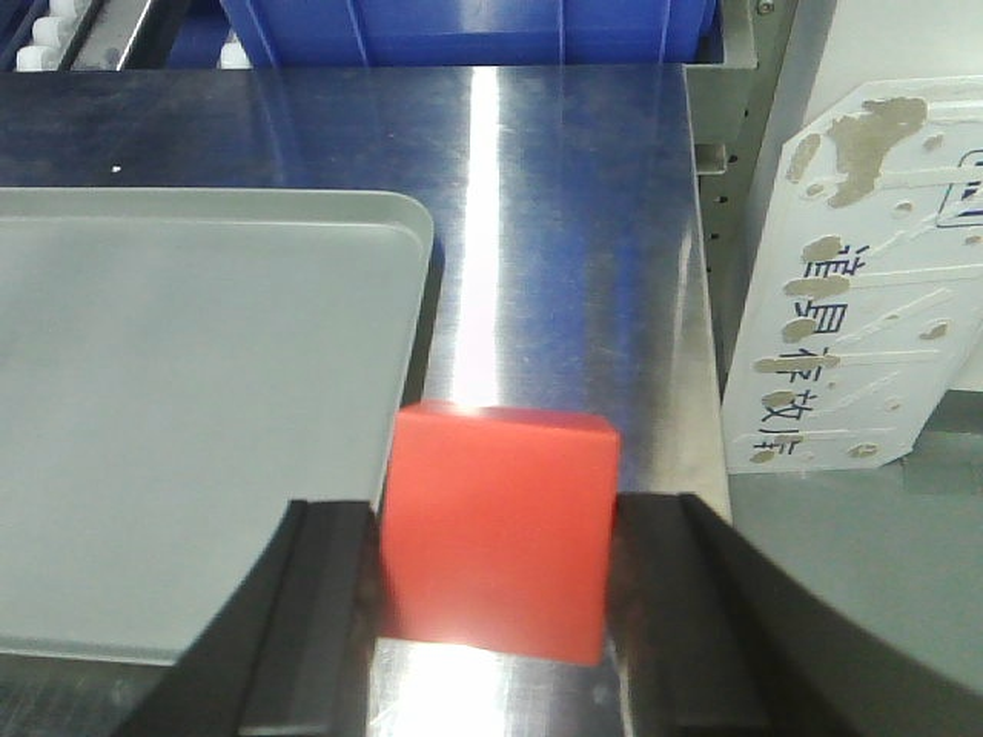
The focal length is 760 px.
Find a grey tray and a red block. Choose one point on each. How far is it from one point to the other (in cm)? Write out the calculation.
Grey tray: at (206, 344), depth ≈ 36.9 cm
Red block: at (499, 495), depth ≈ 10.4 cm
Gap in the image plane ≈ 13.8 cm
Depth gap = 36.9 - 10.4 = 26.5 cm
Total distance = sqrt(gap in the image plane^2 + depth gap^2) = sqrt(13.8^2 + 26.5^2) = 29.9 cm
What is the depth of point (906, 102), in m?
0.698
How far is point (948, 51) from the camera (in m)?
0.674
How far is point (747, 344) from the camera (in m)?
0.935
